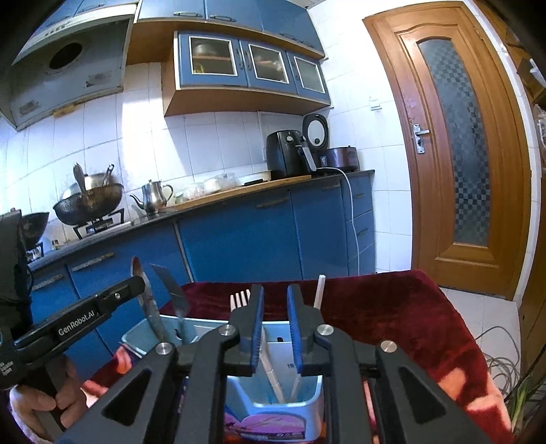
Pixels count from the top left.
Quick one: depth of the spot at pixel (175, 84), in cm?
66.2 cm from the camera.
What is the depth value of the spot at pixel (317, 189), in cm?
94.0 cm or so.
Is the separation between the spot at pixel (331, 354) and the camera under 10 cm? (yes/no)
yes
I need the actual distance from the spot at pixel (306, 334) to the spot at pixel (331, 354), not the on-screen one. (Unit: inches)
Looks like 0.6 in.
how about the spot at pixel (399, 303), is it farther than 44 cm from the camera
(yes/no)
no
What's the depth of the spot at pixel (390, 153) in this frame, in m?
1.110 m.
